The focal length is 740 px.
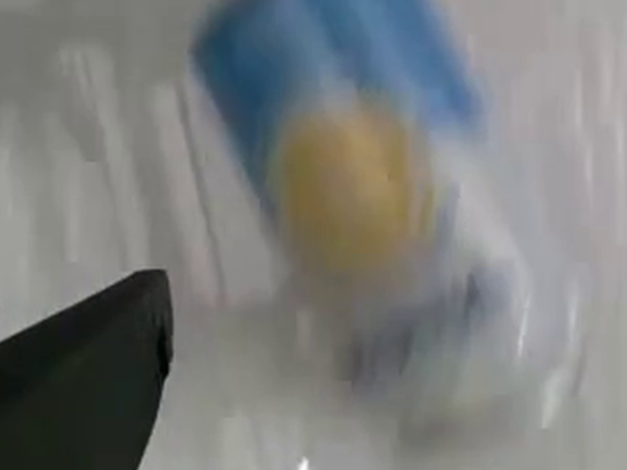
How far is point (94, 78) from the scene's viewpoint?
240 mm

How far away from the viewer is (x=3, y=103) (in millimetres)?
241

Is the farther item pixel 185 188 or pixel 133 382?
pixel 185 188

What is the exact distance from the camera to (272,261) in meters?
0.235

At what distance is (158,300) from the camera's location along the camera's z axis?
0.344 ft

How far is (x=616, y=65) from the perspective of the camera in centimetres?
23.4

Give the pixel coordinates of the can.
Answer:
(352, 195)

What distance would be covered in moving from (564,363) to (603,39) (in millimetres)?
105

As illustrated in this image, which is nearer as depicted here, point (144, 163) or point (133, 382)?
point (133, 382)

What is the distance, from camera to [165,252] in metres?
0.236

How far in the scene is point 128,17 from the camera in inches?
9.49

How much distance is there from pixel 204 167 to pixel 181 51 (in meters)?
0.039

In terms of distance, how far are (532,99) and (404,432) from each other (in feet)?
0.367

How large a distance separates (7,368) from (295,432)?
163mm

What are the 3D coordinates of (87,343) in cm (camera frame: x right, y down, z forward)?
(-2.5, 1.2, 8.5)

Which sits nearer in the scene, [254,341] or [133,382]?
[133,382]

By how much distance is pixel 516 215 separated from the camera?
0.232 meters

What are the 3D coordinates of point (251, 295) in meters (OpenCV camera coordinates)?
(-0.018, 0.018, 0.234)
